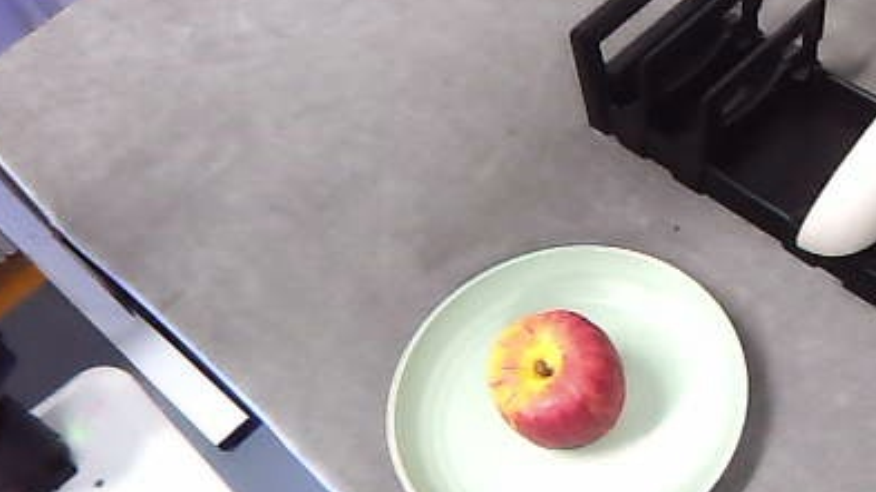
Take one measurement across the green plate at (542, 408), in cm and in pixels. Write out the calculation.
Physical span ~ 19.9 cm
Edge pixels: (388, 439), (746, 368)
Span in the image = sqrt((746 - 388)**2 + (439 - 368)**2) = 365 px
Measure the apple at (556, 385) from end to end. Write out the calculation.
Physical span ~ 7.1 cm
Edge pixels: (556, 310), (556, 448)
Span in the image = 448 - 310 = 138 px
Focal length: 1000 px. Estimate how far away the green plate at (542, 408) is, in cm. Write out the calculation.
Distance from the camera = focal length * physical span / span in the image = 1000 * 19.9 / 365 = 54.5 cm
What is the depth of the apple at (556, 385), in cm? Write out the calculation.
Distance from the camera = focal length * physical span / span in the image = 1000 * 7.1 / 138 = 51.4 cm
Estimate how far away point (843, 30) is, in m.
0.672
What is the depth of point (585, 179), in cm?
64.6
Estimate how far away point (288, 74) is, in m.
0.738
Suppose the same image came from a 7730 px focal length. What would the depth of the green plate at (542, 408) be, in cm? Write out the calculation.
Distance from the camera = focal length * physical span / span in the image = 7730 * 19.9 / 365 = 421.4 cm
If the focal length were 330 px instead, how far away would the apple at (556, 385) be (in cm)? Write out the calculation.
Distance from the camera = focal length * physical span / span in the image = 330 * 7.1 / 138 = 17.0 cm
